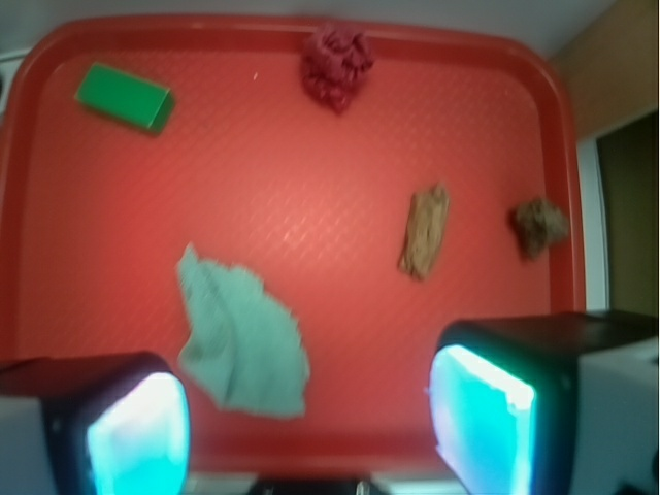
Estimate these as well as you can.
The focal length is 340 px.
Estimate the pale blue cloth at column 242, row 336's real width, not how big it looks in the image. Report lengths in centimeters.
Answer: About 6.6 cm
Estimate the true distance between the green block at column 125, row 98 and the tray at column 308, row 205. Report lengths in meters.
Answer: About 0.144 m
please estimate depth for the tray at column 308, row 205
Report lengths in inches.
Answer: About 9.2 in
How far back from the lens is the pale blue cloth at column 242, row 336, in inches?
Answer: About 8.3 in
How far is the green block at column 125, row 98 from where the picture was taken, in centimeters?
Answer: About 22.1 cm
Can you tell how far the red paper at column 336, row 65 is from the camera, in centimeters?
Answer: About 20.6 cm
